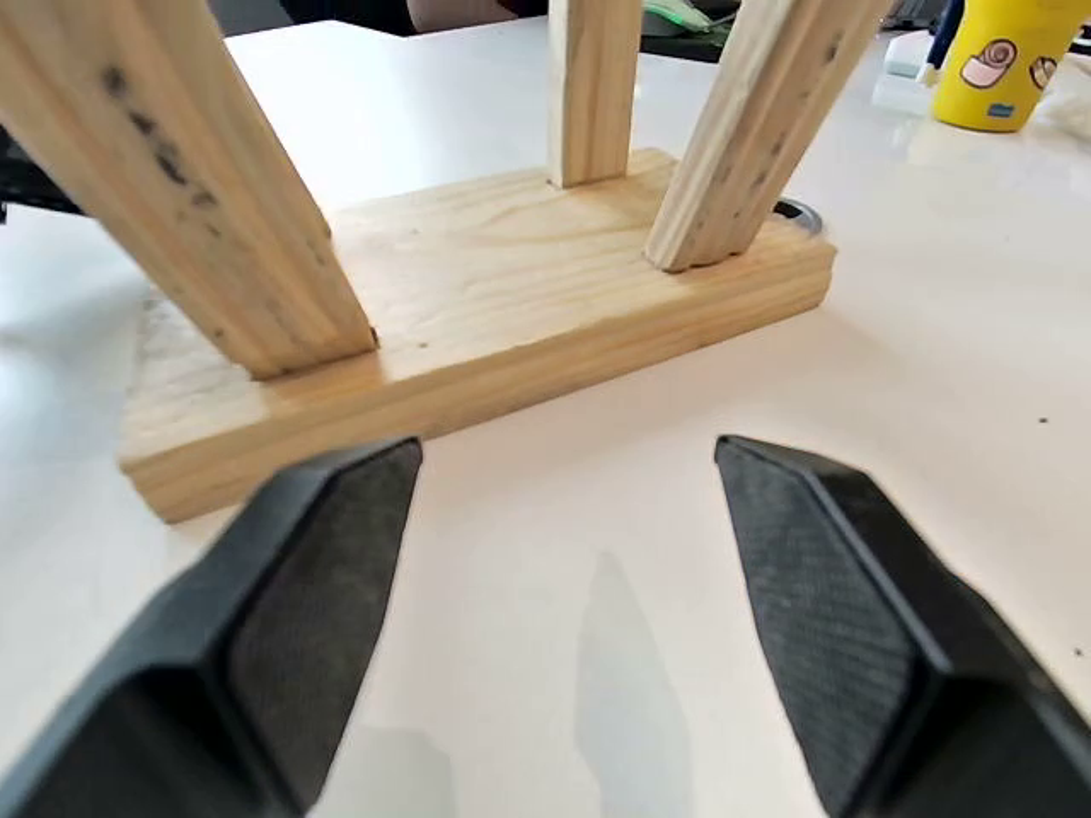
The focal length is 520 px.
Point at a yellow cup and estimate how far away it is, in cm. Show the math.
Location: (1010, 46)
Edge pixels: (955, 39), (1053, 73)
Size in pixels = √((1053 - 955)² + (73 - 39)²) = 104 px
True size ≈ 7.0 cm
Depth = focal length · true size / size in pixels = 520 · 7.0 / 104 = 35.0 cm
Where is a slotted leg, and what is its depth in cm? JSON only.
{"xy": [123, 92], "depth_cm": 9.5}
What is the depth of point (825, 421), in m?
0.165
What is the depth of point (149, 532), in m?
0.142
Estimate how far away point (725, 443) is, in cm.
10.1
